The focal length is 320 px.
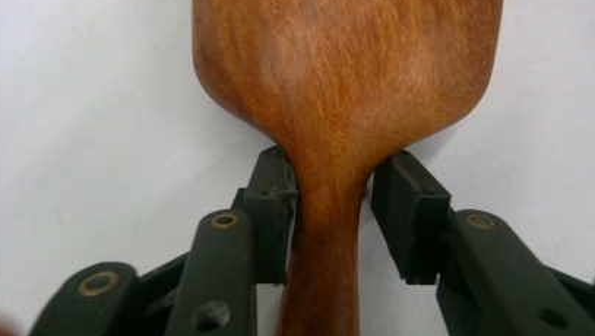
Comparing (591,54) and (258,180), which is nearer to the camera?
(258,180)

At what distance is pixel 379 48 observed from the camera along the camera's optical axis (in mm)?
72

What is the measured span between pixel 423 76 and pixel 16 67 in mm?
146

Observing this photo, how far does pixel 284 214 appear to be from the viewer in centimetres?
7.4

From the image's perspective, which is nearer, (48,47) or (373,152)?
(373,152)

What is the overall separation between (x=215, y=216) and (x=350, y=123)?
3.8cm

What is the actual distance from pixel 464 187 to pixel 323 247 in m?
0.06

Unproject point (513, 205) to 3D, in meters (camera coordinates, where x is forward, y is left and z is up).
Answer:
(0.113, -0.078, -0.013)

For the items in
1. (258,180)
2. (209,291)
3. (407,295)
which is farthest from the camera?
(407,295)

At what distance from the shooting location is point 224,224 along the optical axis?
0.07 m

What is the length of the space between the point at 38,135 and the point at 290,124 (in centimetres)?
10.4

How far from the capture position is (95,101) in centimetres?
12.0

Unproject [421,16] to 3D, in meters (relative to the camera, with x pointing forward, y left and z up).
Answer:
(0.070, -0.028, 0.034)

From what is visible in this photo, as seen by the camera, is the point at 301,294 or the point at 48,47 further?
the point at 48,47

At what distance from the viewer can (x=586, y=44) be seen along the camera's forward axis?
11.9 cm

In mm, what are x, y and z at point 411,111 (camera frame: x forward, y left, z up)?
(76, -27, 14)

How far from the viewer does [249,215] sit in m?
0.07

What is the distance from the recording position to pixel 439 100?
7.5 centimetres

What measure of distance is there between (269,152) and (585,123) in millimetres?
117

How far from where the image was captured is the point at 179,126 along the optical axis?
0.387 feet

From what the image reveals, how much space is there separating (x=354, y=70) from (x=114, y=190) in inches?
3.77

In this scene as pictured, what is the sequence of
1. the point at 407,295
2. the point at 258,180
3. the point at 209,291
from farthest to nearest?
1. the point at 407,295
2. the point at 258,180
3. the point at 209,291

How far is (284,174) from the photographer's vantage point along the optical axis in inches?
3.20
